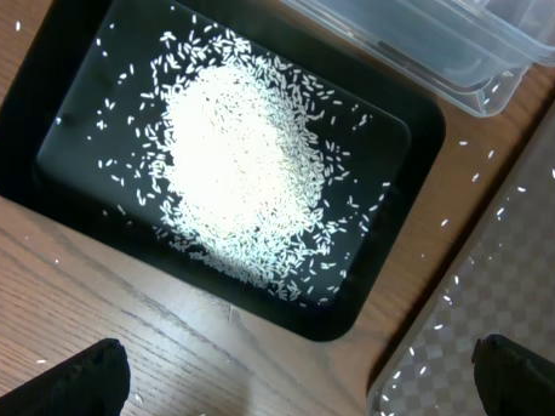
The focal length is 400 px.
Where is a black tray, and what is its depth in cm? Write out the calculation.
Position in the image: (41, 171)
Edges: (30, 52), (401, 226)
Span in the image = √((401 − 30)² + (226 − 52)²) = 410 px
Physical span ≈ 27.9 cm
Distance from the camera = focal length × physical span ÷ span in the image = 400 × 27.9 ÷ 410 = 27.2 cm
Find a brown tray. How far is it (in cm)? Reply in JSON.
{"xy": [539, 285], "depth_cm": 32.0}
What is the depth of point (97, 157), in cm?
29.1
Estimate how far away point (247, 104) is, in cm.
29.7
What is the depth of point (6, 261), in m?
0.292
